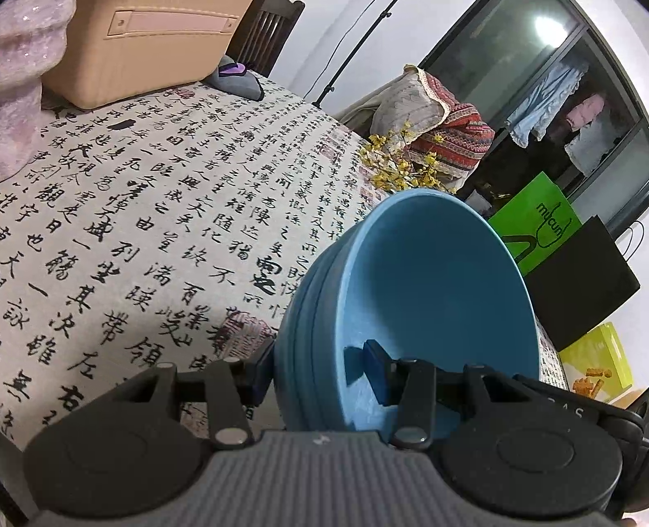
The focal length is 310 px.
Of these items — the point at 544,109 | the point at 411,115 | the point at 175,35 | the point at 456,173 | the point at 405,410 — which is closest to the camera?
the point at 405,410

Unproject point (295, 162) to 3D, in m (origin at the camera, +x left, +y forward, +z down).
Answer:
(0.043, 0.449, -0.154)

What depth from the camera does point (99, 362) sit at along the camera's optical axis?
5.90 inches

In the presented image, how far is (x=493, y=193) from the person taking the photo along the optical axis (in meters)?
3.506

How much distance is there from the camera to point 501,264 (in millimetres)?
162

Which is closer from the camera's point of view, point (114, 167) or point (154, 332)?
point (154, 332)

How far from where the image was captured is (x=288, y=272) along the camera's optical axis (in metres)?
0.296

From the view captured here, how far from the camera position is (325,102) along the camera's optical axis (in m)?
1.696

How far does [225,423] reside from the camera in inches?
2.49

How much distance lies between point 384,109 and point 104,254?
111.5 centimetres

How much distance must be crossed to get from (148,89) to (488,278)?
46.4 cm

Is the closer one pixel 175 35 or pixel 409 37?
pixel 175 35

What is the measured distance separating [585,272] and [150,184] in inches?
38.22

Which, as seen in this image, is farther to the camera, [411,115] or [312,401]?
[411,115]

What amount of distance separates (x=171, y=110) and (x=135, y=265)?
27.9cm

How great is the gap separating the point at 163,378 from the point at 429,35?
211.0 cm

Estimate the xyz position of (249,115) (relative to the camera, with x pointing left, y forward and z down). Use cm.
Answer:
(12.7, 47.1, -25.4)

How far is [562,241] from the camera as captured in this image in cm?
65.3

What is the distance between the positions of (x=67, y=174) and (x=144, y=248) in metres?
0.123

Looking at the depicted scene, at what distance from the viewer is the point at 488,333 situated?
17.4 cm

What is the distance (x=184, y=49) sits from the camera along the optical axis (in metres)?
0.331

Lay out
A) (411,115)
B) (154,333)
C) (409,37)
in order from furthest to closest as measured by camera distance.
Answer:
(409,37) → (411,115) → (154,333)

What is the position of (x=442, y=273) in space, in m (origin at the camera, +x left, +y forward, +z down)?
(-0.075, 0.185, 0.006)
